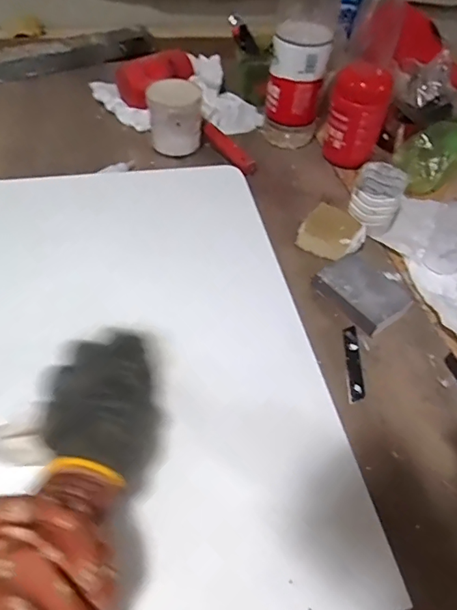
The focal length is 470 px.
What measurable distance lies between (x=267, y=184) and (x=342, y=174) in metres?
0.121

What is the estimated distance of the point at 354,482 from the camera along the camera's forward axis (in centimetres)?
37.4

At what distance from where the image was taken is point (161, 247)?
56.8cm

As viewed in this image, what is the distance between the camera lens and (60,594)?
24.2 cm

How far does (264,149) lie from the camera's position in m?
0.769

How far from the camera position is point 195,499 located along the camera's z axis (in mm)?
356

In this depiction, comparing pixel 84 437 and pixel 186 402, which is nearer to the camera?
pixel 84 437

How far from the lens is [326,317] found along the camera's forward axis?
1.814 feet

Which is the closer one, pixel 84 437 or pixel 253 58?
pixel 84 437

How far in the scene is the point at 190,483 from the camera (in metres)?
0.363

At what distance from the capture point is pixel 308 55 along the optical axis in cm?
66.0

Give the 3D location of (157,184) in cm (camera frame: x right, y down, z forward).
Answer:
(-9.3, -15.6, 60.4)

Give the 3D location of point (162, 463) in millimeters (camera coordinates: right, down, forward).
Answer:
(-52, 125, 368)

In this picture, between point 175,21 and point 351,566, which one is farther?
point 175,21

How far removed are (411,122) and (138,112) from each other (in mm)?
447

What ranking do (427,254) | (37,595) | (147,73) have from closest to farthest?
1. (37,595)
2. (427,254)
3. (147,73)

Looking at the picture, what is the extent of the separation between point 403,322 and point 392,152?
325mm

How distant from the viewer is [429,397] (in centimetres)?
49.0

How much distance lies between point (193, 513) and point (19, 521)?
13.6 centimetres

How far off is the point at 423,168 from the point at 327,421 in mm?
476

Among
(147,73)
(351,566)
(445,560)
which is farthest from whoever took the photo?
(147,73)

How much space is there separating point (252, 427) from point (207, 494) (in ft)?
0.248

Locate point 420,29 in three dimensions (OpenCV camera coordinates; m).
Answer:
(0.406, -0.582, 0.986)
